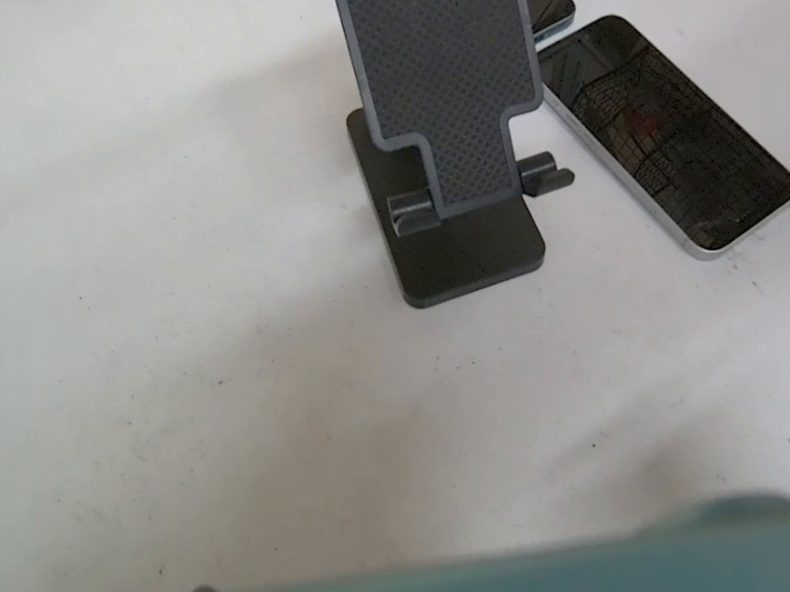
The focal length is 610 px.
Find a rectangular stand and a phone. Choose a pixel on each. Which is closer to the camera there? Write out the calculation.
Rectangular stand: pixel (483, 247), depth: about 28.4 cm
Phone: pixel (672, 145), depth: about 31.4 cm
Compare the depths: 28.4 < 31.4
Closer to the camera: rectangular stand
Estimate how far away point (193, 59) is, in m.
0.35
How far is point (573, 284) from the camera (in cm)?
28.4
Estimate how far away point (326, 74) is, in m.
0.34
